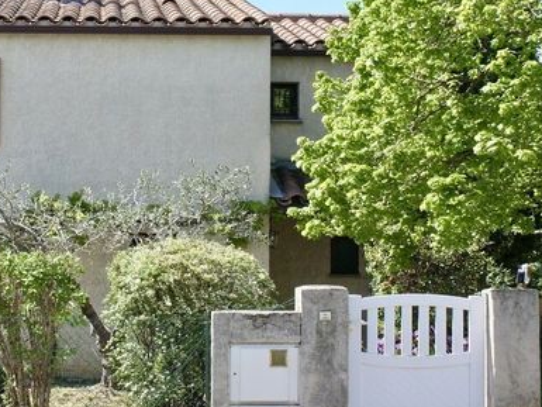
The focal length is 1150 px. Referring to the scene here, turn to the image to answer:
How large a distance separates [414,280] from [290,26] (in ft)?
18.7

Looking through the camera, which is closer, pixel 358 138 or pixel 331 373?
pixel 331 373

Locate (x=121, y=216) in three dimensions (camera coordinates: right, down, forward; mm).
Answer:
(-1975, 168, 15099)

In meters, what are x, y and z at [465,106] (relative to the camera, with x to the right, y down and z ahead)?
(2.13, -1.07, 12.76)

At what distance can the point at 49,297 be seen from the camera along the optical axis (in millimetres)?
11378

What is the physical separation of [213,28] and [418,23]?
4742mm

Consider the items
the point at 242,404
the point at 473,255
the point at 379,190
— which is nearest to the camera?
the point at 242,404

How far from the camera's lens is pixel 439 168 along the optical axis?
1341 centimetres

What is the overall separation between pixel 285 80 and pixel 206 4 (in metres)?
1.84

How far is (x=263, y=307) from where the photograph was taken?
41.0 ft

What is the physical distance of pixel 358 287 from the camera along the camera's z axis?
62.6 ft

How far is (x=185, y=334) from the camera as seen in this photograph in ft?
37.7

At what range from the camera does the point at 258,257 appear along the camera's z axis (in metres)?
17.2

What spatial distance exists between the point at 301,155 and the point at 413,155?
65.9 inches

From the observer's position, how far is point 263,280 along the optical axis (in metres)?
12.9

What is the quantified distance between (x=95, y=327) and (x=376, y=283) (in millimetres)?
4393

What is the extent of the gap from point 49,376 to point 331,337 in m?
2.87

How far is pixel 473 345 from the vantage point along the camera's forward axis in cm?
1201

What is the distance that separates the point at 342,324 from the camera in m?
11.5

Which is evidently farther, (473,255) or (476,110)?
(473,255)

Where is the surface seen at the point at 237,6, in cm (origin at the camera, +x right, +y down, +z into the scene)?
(-55, -323, 1876)

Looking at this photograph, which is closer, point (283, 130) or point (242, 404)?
point (242, 404)

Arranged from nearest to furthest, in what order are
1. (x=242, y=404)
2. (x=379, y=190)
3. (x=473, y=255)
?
(x=242, y=404) < (x=379, y=190) < (x=473, y=255)
